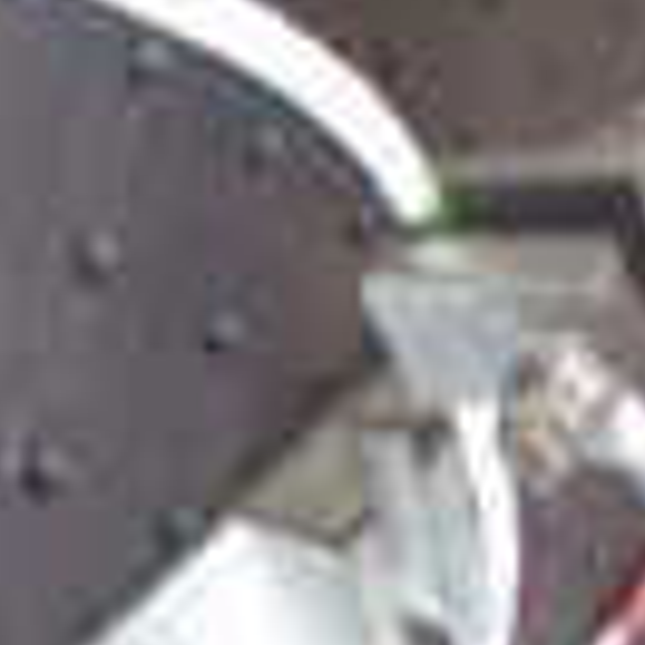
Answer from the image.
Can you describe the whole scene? A blurry close-up shows a dark surface dotted with rows of holes. A thick white cable or tube curves down toward a grey metal part on the right, and pale angular pieces sit below it. A bit of something red shows at the bottom right corner.
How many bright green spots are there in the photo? There is one bright green spot.
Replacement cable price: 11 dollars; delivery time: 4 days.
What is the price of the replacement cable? The replacement cable costs 11 dollars.
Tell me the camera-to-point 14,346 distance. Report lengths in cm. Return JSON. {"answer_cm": 13.9}
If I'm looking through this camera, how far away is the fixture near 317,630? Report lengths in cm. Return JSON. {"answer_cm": 15.7}
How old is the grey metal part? Can't tell from the photo.
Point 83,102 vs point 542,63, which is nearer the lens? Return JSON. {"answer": "point 83,102"}
